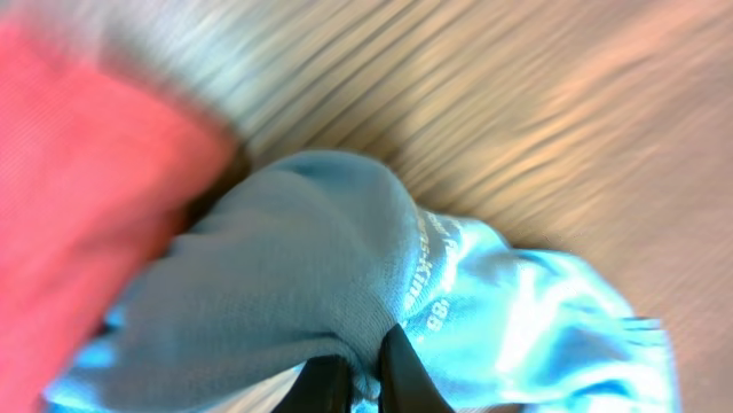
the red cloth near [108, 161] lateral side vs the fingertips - Left.
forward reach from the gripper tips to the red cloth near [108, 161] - 0.078 metres.
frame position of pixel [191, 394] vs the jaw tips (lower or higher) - Lower.
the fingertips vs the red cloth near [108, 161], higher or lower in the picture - Lower.
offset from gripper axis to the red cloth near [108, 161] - 0.110 metres to the left; 0.023 metres up.
